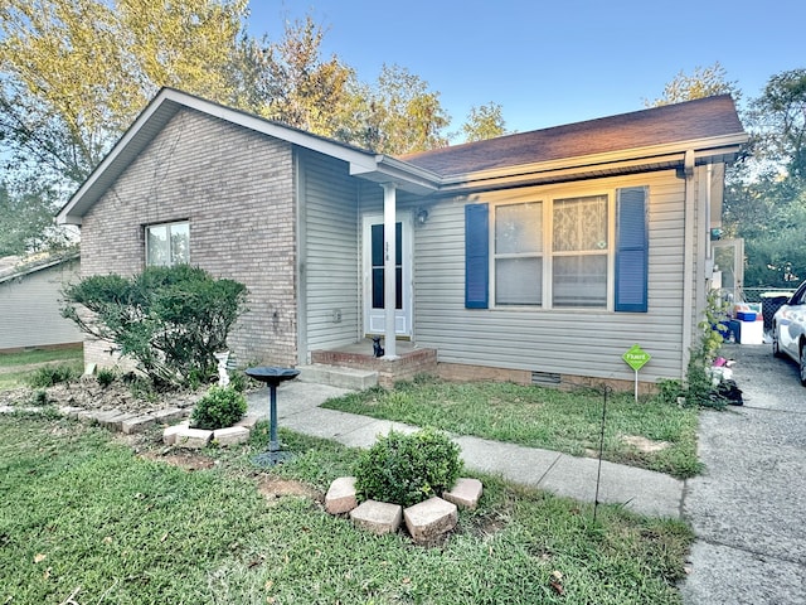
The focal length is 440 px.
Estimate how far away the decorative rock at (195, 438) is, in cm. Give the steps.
Endpoints: (175, 436), (211, 440)
Real span ≈ 32.0 cm
Span in the image = √((211 - 175)² + (440 - 436)²) = 36 px
Distance from the camera = focal length · real span / span in the image = 440 · 32.0 / 36 = 391.1 cm
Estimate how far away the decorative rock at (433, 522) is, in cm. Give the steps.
Endpoints: (406, 529), (457, 508)
Real span ≈ 30.8 cm
Span in the image = √((457 - 406)² + (529 - 508)²) = 55 px
Distance from the camera = focal length · real span / span in the image = 440 · 30.8 / 55 = 246.4 cm
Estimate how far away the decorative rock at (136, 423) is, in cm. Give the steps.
Endpoints: (121, 429), (155, 418)
Real span ≈ 35.7 cm
Span in the image = √((155 - 121)² + (429 - 418)²) = 36 px
Distance from the camera = focal length · real span / span in the image = 440 · 35.7 / 36 = 436.3 cm
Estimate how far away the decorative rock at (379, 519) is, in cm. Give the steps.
Endpoints: (349, 513), (401, 522)
Real span ≈ 30.4 cm
Span in the image = √((401 - 349)² + (522 - 513)²) = 53 px
Distance from the camera = focal length · real span / span in the image = 440 · 30.4 / 53 = 252.4 cm
